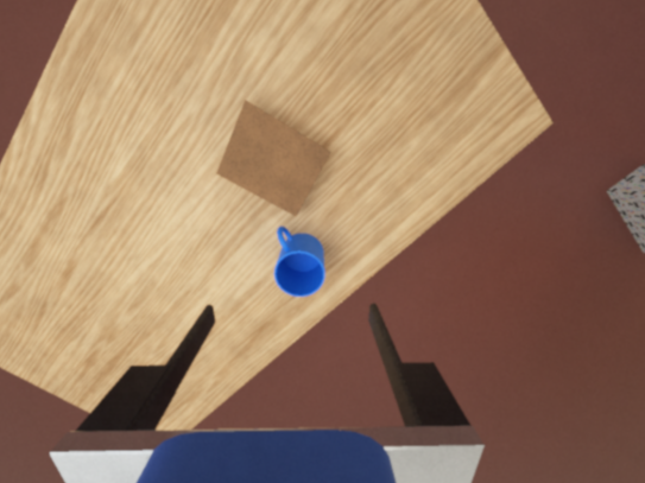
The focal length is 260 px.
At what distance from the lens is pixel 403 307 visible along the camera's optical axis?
1479 millimetres

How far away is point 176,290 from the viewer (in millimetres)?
559

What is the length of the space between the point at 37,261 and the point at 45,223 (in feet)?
0.32

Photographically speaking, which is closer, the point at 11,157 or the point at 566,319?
the point at 11,157

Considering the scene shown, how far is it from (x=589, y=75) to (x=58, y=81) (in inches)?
67.19

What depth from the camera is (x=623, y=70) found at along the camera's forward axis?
1124mm

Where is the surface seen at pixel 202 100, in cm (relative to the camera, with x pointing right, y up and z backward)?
(-20.0, 23.2, -44.3)

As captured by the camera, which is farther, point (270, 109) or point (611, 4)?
point (611, 4)

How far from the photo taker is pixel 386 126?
18.22 inches

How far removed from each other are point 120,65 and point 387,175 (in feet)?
1.55

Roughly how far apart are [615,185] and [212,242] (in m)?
1.76

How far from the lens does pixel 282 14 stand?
1.345ft

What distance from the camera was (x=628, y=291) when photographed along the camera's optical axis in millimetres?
1469

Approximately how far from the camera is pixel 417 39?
16.71 inches

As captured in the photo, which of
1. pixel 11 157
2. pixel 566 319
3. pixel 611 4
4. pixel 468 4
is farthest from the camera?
pixel 566 319

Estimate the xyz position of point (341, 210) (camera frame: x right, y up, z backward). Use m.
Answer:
(0.036, 0.057, -0.509)

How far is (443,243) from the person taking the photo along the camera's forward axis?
4.444ft
